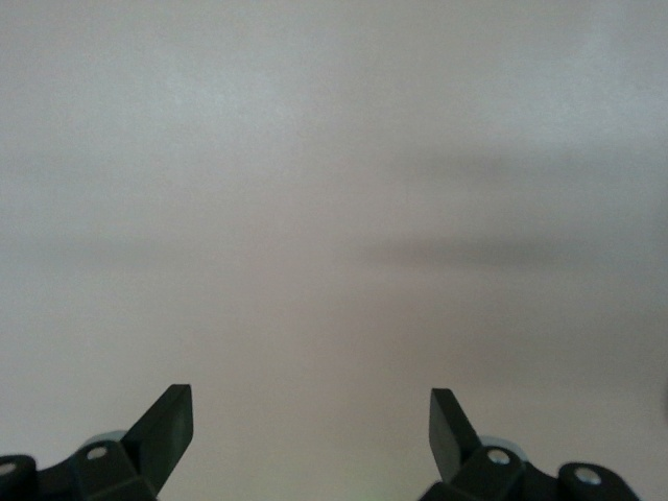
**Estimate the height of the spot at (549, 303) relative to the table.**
Its height is 0.0 cm.

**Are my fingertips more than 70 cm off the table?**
No.

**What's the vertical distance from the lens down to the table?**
The camera is at 46.8 cm.

